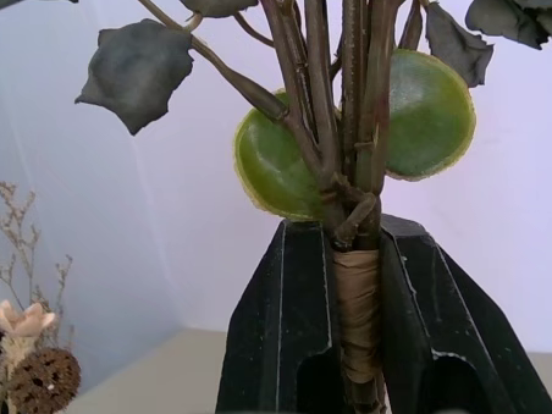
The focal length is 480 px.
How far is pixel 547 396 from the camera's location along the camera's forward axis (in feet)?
0.20

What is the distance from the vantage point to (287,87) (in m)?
0.09

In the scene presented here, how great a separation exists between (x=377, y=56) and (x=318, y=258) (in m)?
0.04

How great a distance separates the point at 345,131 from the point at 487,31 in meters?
0.05

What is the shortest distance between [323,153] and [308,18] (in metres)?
0.02

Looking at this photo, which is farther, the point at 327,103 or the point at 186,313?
the point at 186,313

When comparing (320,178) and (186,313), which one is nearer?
(320,178)

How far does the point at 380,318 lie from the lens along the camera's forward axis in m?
0.08

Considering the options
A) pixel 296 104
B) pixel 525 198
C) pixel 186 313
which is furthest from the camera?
pixel 186 313

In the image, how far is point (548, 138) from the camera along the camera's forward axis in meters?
0.52

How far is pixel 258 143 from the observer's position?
0.287 ft

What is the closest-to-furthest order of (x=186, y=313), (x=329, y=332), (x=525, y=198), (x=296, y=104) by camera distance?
(x=329, y=332)
(x=296, y=104)
(x=525, y=198)
(x=186, y=313)

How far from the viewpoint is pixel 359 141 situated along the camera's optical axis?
0.278 feet

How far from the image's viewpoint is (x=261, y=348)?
0.209 feet

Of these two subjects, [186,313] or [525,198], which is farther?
[186,313]

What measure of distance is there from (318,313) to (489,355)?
23mm

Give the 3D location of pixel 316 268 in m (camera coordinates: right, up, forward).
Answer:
(0.006, -0.009, 0.076)

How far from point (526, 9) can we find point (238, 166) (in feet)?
0.23

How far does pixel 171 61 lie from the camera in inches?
3.65

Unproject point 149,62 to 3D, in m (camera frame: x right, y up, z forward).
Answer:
(-0.024, 0.027, 0.091)

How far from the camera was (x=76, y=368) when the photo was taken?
23.1cm

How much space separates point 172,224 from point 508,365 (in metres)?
0.88

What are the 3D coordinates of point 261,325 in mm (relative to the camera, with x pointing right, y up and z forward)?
(-2, -16, 68)
